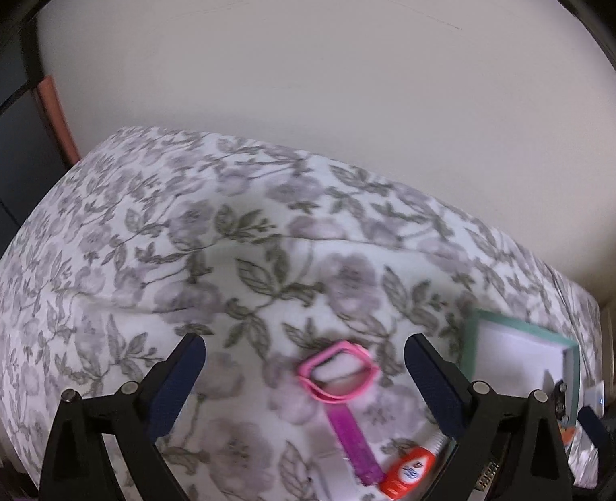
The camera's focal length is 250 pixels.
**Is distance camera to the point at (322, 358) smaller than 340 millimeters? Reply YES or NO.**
YES

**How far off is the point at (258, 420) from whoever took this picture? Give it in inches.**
about 6.4 inches

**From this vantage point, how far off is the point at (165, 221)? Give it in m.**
about 0.279 meters

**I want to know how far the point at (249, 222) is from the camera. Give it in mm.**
about 279 millimeters

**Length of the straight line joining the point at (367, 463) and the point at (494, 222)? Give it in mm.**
about 370 millimeters

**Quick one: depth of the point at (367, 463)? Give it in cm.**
about 13.4 centimeters

